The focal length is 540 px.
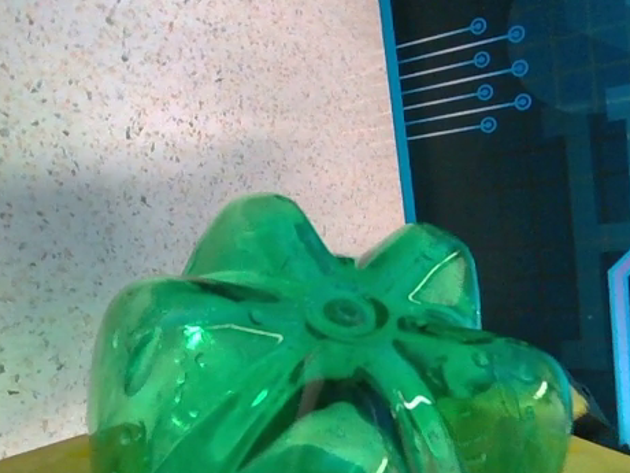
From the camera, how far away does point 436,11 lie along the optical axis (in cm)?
63.0

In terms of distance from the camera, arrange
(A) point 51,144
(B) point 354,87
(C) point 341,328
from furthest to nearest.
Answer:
(B) point 354,87 > (A) point 51,144 > (C) point 341,328

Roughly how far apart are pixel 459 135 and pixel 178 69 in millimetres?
423

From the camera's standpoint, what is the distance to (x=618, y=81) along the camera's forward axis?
1.820ft

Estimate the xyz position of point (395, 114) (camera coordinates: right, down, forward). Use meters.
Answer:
(0.094, -0.142, 0.632)

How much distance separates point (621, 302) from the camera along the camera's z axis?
1.897 ft

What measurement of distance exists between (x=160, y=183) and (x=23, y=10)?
94 mm

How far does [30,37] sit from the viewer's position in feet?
0.697

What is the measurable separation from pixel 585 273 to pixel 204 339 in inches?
24.12

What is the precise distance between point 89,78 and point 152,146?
0.144 feet

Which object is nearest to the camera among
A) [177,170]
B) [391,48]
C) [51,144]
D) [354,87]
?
[51,144]

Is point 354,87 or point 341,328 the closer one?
point 341,328

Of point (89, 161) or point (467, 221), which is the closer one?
point (89, 161)

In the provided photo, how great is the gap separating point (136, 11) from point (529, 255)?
502 millimetres

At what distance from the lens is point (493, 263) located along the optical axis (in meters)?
0.634

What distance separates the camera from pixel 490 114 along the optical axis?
61.6 cm

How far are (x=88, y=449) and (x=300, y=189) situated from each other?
0.330 meters

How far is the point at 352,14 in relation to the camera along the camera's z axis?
20.43 inches

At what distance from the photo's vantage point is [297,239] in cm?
8.8

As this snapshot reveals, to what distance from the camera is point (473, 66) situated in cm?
61.9

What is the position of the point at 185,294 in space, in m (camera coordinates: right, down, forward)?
(-0.017, 0.008, 0.070)

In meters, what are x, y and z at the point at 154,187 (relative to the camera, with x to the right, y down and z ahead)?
(-0.080, -0.024, 0.266)

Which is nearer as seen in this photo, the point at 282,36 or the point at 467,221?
the point at 282,36
